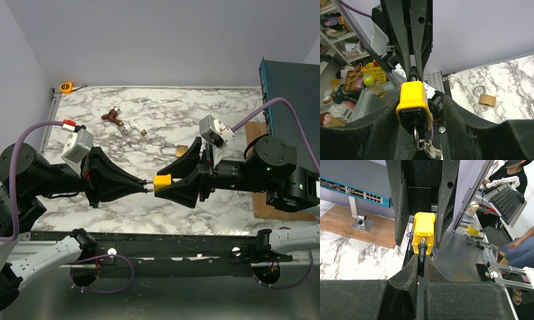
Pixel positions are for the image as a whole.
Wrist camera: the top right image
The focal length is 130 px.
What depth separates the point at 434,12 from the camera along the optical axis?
0.590m

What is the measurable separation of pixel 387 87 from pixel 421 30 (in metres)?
0.778

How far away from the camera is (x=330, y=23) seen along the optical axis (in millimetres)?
1832

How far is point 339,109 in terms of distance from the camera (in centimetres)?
172.2

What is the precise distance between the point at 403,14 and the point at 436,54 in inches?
23.25

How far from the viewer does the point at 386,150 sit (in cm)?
8.7

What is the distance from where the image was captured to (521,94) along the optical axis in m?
0.590

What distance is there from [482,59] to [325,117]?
1.823m

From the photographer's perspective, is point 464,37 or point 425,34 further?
point 464,37

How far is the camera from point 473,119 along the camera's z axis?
78 millimetres

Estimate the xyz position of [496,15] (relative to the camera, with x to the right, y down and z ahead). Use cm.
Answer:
(32.6, -31.0, 61.4)

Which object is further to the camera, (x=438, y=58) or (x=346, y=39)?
(x=346, y=39)

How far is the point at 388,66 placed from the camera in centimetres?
50.4

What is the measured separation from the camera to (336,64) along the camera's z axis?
2469 millimetres

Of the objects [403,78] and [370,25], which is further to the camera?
[370,25]

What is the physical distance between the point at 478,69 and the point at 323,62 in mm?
2280

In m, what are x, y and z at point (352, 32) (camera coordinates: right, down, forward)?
(-1.111, -0.709, 1.917)
